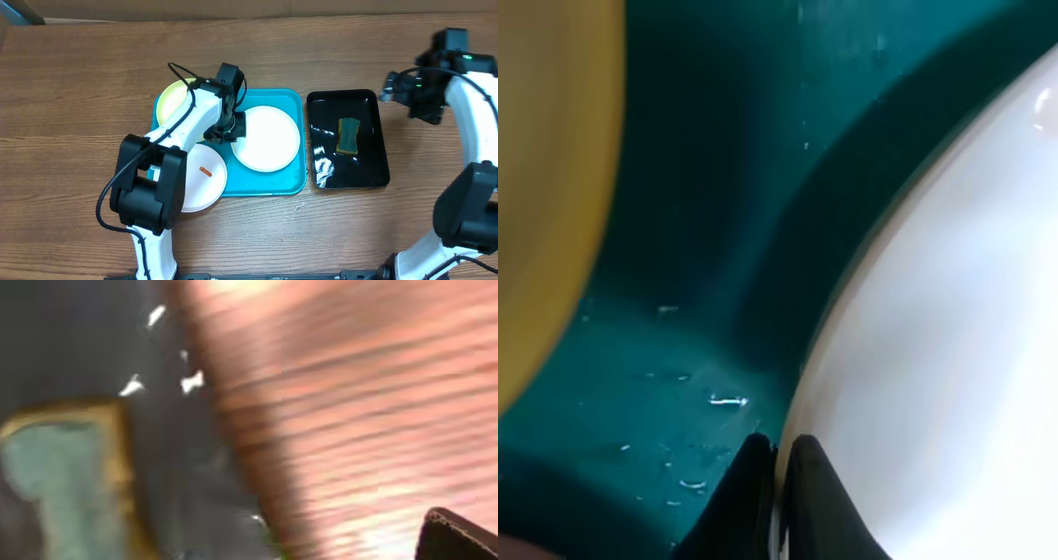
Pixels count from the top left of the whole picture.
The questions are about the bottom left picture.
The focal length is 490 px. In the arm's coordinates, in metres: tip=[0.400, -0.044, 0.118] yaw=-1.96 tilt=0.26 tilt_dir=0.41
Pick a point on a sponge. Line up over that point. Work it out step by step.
Sponge: pixel (72, 507)
Spot straight below the gripper: (235, 365)
Offset right in the picture: about -0.066 m
Offset up in the picture: about -0.061 m
Picture right, in the arm's axes = (cos(yaw), sin(yaw)) = (cos(-1.96), sin(-1.96)) = (-0.379, -0.925)
Picture up, in the arm's axes = (-sin(yaw), cos(yaw)) = (0.925, -0.379)
Move = offset right * picture right + offset up * picture up = -0.066 * (-0.379, -0.925) + (-0.061) * (0.925, -0.379) = (-0.031, 0.084) m
New position = tip + move = (0.400, -0.044) + (-0.031, 0.084) = (0.369, 0.040) m
Length of the move = sqrt((-0.031)^2 + 0.084^2) = 0.090 m
Already lined up (within 0.02 m)? 0.090 >= 0.02, so no
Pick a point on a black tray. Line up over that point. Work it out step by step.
Black tray: pixel (185, 553)
Spot straight below the gripper: (235, 365)
Offset right in the picture: about -0.020 m
Offset up in the picture: about -0.093 m
Picture right, in the arm's axes = (cos(yaw), sin(yaw)) = (cos(-1.96), sin(-1.96)) = (-0.379, -0.925)
Picture up, in the arm's axes = (-sin(yaw), cos(yaw)) = (0.925, -0.379)
Move = offset right * picture right + offset up * picture up = -0.020 * (-0.379, -0.925) + (-0.093) * (0.925, -0.379) = (-0.078, 0.054) m
New position = tip + move = (0.400, -0.044) + (-0.078, 0.054) = (0.322, 0.010) m
Length of the move = sqrt((-0.078)^2 + 0.054^2) = 0.095 m
Already lined up (within 0.02 m)? 0.095 >= 0.02, so no
